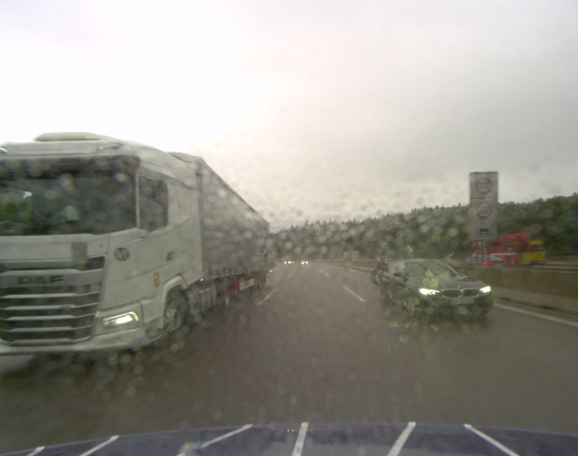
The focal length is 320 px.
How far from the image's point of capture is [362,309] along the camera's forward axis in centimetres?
1002

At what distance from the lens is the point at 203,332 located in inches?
291

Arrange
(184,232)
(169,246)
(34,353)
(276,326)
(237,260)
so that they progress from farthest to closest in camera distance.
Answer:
(237,260)
(276,326)
(184,232)
(169,246)
(34,353)

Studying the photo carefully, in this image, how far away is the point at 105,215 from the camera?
714cm

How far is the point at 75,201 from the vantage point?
6451 mm

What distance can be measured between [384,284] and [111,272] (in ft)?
26.7

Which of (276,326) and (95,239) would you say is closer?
(95,239)

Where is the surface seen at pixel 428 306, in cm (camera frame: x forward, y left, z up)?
(932, -428, -242)

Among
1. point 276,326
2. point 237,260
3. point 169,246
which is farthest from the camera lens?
point 237,260

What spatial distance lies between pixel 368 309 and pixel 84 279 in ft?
25.9

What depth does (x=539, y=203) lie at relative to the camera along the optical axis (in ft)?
191

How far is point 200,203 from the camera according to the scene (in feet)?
25.5

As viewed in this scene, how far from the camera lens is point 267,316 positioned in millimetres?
9278

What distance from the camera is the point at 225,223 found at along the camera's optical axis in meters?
9.86

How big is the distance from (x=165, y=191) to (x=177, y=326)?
250cm

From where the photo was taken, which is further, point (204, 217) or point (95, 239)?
point (204, 217)

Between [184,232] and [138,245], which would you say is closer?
[138,245]

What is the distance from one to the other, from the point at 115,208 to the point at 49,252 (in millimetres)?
2630

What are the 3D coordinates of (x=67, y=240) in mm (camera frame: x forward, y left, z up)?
(4661, 3137, -202)

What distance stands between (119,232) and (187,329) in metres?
2.64

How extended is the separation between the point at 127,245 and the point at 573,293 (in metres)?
9.82

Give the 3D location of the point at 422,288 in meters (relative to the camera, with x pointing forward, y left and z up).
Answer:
(9.39, -4.09, -1.86)

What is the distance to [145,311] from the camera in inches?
194
